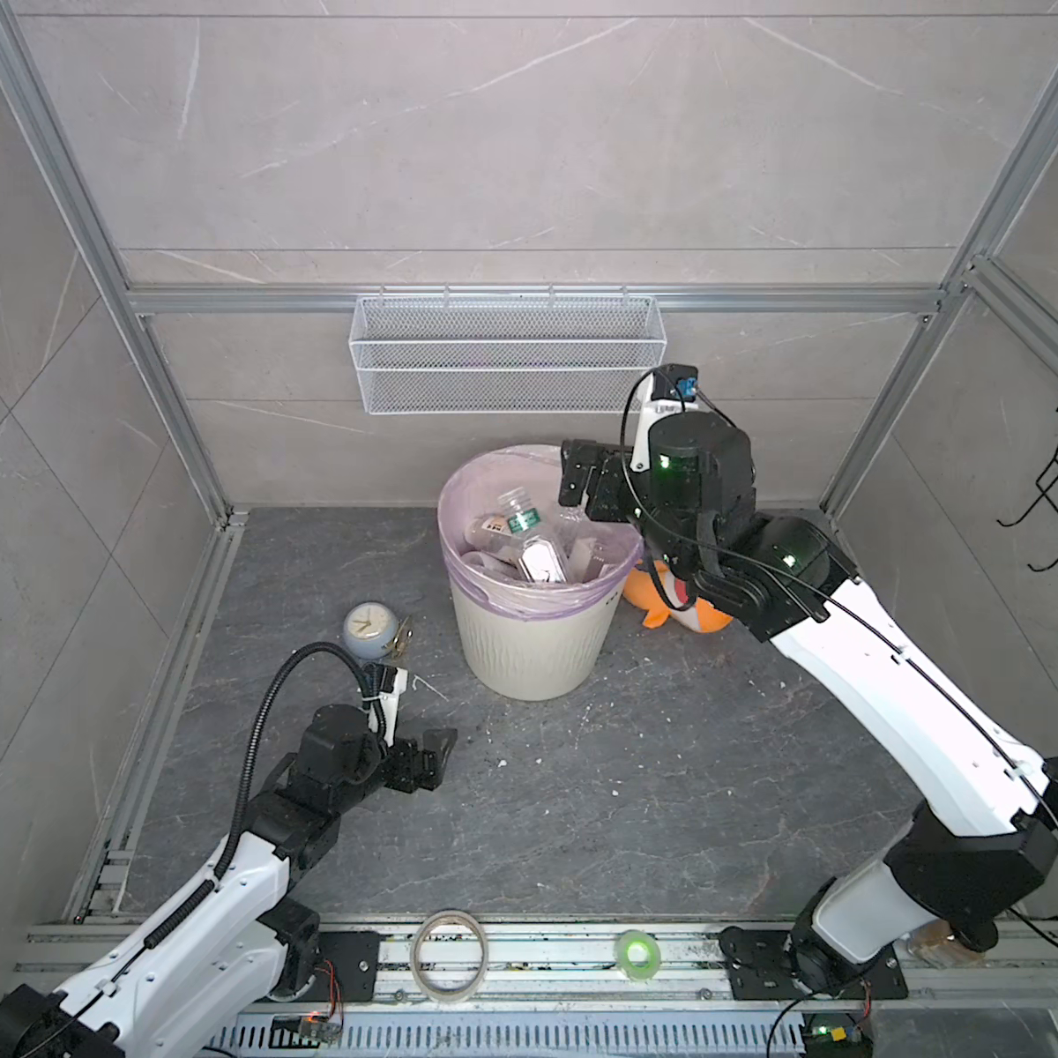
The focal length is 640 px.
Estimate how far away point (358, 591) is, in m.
1.10
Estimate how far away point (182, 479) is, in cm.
114.9
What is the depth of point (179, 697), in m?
1.00
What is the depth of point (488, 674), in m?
0.99
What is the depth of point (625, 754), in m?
0.92
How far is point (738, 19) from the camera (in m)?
0.70
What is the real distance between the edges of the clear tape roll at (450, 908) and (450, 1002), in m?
0.09
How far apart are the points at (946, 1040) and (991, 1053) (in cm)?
4.6
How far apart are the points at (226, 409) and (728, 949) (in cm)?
107.6
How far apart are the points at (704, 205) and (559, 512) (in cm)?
44.4
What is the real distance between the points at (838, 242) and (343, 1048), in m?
1.18
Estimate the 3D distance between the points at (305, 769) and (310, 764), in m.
0.009
